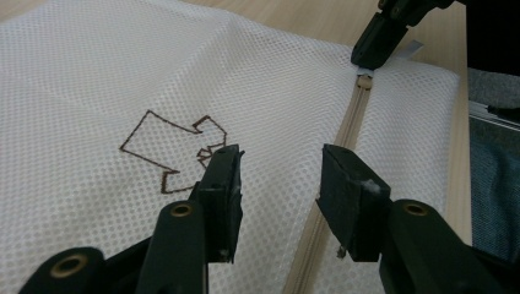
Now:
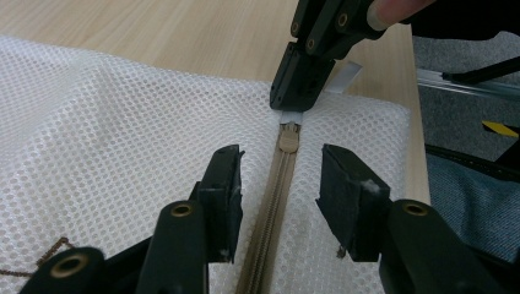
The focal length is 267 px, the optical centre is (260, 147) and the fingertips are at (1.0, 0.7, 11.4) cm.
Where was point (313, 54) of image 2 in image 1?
[396, 18]
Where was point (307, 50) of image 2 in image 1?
[391, 16]
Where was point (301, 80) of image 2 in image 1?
[380, 40]
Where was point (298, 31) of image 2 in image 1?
[385, 4]
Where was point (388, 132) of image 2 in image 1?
[440, 88]
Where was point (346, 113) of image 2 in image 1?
[408, 72]
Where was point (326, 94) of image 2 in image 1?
[394, 59]
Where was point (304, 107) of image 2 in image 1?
[378, 63]
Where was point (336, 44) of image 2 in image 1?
[414, 11]
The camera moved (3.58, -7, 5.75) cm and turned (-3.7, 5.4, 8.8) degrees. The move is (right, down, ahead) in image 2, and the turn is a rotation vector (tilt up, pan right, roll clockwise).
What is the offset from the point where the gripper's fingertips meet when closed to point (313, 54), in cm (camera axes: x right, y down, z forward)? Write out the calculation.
In image 1: (396, 18)
Lens distortion: small
With the camera's turn undone = (396, 18) rotated by (3.7, -5.4, -8.8) degrees = (348, -16)
Disparity in y = -16 - 54 = -70 px
Pixels from centre = -16 - 147 = -163 px
Depth = (focal length × move down - pixels from centre × move ahead) / disparity = (267 × (-7) - (-163) × 5.75) / (-70) = (-1869 - (-937.25)) / (-70) = -931.75 / (-70) = 13.3 cm
Right of the camera = (x - centre x) × depth / focal length = (313 - 260) × 13.3 / 267 = 2.6 cm
Down from the camera = (y - centre y) × depth / focal length = (54 - 147) × 13.3 / 267 = -4.6 cm
From the fingertips = (right, down, depth) - fingertips = (2.6, -4.6, 13.3) - (1.0, 0.7, 11.4) = (1.6, -5.3, 1.9) cm
Is that point where the fingertips would close? no
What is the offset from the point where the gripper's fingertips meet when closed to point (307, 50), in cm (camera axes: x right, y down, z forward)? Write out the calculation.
In image 1: (391, 16)
Lens distortion: small
With the camera's turn undone = (391, 16) rotated by (3.7, -5.4, -8.8) degrees = (343, -17)
Disparity in y = -17 - 50 = -67 px
Pixels from centre = -17 - 147 = -164 px
Depth = (focal length × move down - pixels from centre × move ahead) / disparity = (267 × (-7) - (-164) × 5.75) / (-67) = (-1869 - (-943)) / (-67) = -926 / (-67) = 13.8 cm
Right of the camera = (x - centre x) × depth / focal length = (307 - 260) × 13.8 / 267 = 2.4 cm
Down from the camera = (y - centre y) × depth / focal length = (50 - 147) × 13.8 / 267 = -5.0 cm
From the fingertips = (right, down, depth) - fingertips = (2.4, -5.0, 13.8) - (1.0, 0.7, 11.4) = (1.4, -5.7, 2.4) cm
Is that point where the fingertips would close? no
